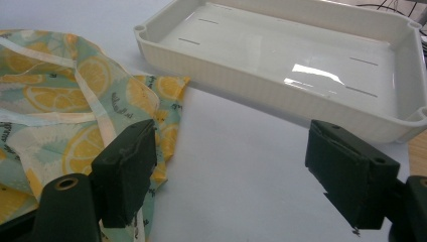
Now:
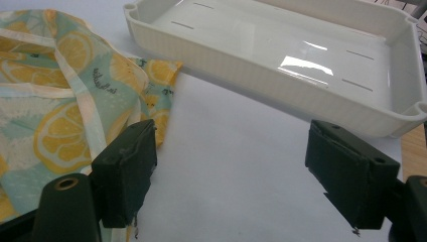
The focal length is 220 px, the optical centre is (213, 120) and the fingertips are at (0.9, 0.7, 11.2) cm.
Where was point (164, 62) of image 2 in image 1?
[173, 78]
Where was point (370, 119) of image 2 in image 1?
[374, 126]
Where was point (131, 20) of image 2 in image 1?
[141, 41]
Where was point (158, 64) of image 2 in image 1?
[167, 80]
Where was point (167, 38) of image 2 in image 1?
[175, 56]
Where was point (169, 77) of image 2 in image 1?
[178, 92]
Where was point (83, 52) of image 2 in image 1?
[102, 77]
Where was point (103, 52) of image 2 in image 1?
[119, 77]
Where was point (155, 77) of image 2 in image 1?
[164, 92]
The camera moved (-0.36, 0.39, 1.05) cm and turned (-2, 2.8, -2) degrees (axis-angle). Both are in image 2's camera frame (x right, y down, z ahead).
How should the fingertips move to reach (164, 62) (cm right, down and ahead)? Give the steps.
Match in image 1: (173, 78)
Lens distortion: small
With the camera's turn undone = (173, 78) rotated by (2, -2.8, 2) degrees = (163, 68)
Parallax in y = 68 − 62 = 6 px, too small to triangulate
Depth ≈ 22.8 cm
Right of the camera = (x − centre x) × depth / focal length = (164 − 213) × 22.8 / 220 = -5.1 cm
Down from the camera = (y − centre y) × depth / focal length = (62 − 120) × 22.8 / 220 = -6.0 cm
From the fingertips = (right, down, depth) − fingertips = (-5.1, -6.0, 22.8) − (0.9, 0.7, 11.2) = (-6.0, -6.7, 11.6) cm
Would closing now pinch that exact spot? no
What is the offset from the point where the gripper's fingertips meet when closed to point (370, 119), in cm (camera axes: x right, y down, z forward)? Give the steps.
Match in image 1: (374, 126)
Lens distortion: small
With the camera's turn undone = (374, 126) rotated by (2, -2.8, 2) degrees = (358, 123)
Parallax in x = 358 − 370 = -12 px
Pixels from centre = 358 − 213 = 145 px
Depth = (focal length × move right − pixels from centre × move ahead) / parallax = (220 × (-0.36) − 145 × 1.05) / (-12) = (-79.2 − 152.25) / (-12) = -231.45 / (-12) = 19.3 cm
Right of the camera ≈ 14.0 cm
Down from the camera ≈ -0.1 cm
From the fingertips = (right, down, depth) − fingertips = (14.0, -0.1, 19.3) − (0.9, 0.7, 11.2) = (13.1, -0.8, 8.1) cm
Would closing now pinch that exact spot? no
